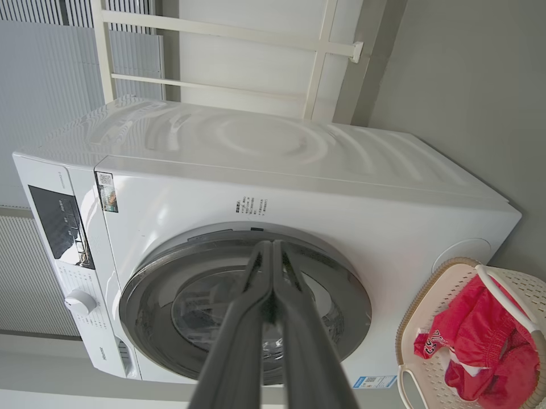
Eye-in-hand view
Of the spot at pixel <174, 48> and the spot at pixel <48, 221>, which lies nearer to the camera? the spot at pixel <48, 221>
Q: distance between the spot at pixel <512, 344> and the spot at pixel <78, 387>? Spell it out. two hundred twenty-three centimetres
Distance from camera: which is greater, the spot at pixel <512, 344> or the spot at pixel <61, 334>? the spot at pixel <61, 334>
